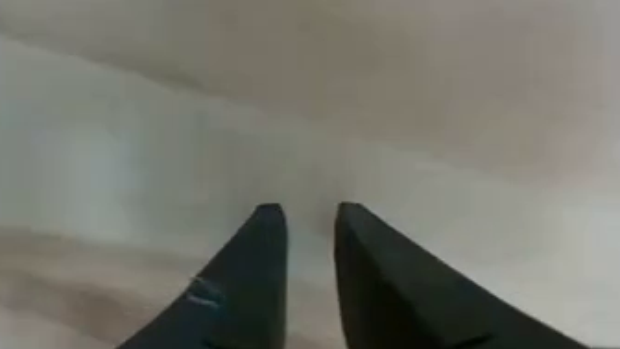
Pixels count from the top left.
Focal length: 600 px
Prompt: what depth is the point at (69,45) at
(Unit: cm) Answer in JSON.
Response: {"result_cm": 10.5}

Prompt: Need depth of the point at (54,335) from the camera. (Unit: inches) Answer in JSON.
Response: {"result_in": 5.1}

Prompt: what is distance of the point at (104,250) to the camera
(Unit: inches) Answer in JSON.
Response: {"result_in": 4.8}

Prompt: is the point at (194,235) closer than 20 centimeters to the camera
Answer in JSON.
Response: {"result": true}

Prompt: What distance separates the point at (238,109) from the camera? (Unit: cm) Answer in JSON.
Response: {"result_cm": 11.3}

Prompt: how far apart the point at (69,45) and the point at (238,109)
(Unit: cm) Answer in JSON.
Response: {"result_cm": 3.3}

